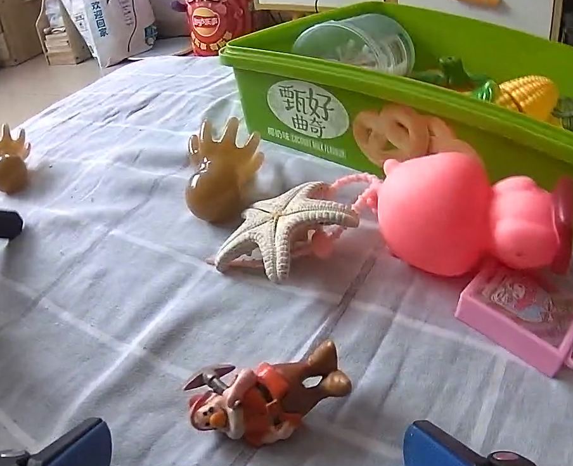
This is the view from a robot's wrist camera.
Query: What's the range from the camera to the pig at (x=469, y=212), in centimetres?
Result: 17.7
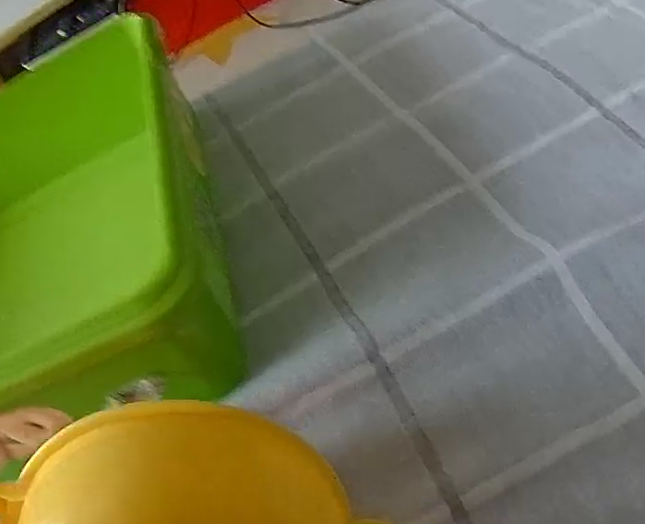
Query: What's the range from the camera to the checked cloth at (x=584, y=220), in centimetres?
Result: 23.7
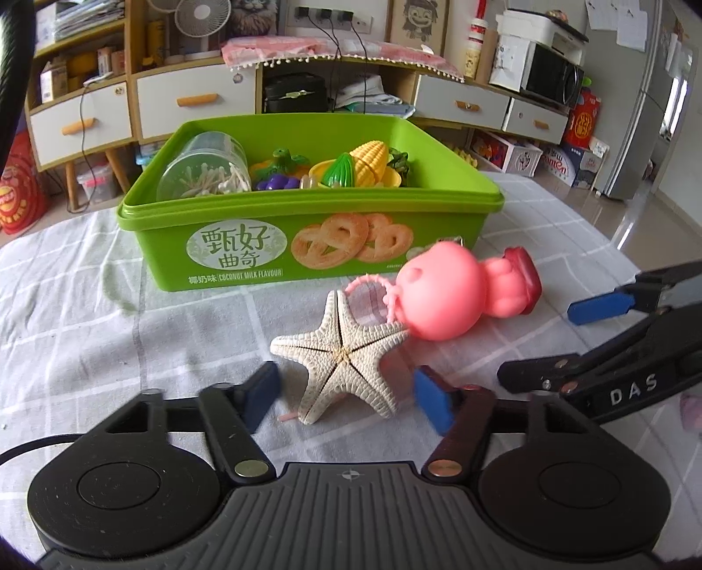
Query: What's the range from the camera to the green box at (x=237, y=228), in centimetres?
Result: 17.1
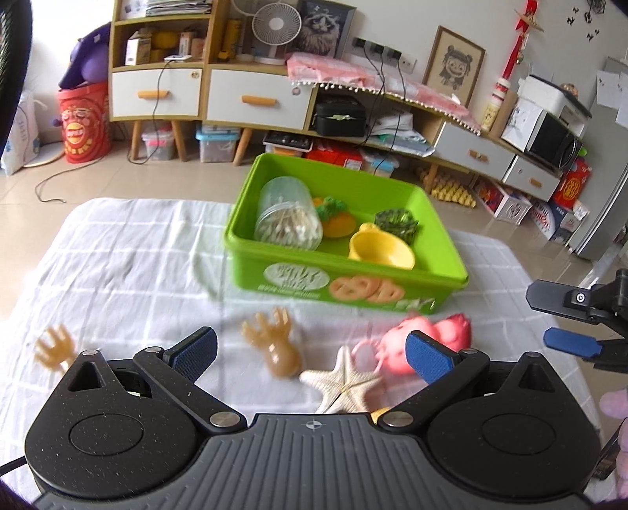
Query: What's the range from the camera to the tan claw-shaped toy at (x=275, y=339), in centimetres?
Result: 22.9
